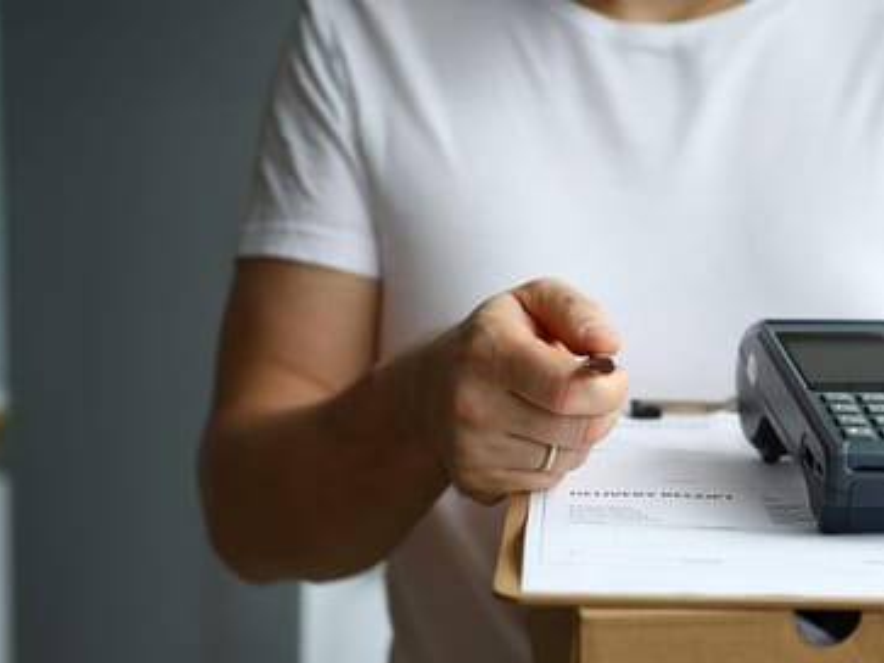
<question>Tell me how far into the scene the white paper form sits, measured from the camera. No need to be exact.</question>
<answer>around 847 mm</answer>
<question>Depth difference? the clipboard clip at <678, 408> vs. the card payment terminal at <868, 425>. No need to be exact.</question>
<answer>around 240 mm</answer>
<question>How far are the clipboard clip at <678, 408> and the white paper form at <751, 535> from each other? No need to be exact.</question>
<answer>around 243 mm</answer>
